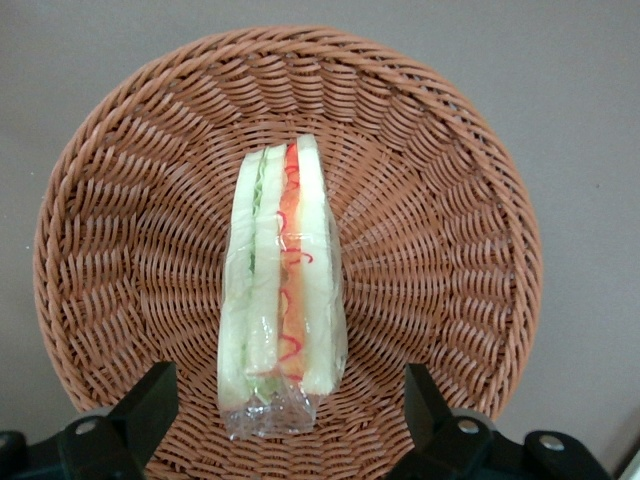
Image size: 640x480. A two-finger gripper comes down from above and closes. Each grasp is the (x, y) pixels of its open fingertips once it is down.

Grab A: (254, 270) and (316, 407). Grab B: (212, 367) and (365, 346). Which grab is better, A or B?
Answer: B

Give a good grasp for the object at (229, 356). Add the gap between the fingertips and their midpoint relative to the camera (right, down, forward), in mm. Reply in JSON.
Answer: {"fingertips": [[210, 351], [363, 329]], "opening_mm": 72, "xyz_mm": [-17, 44, 180]}

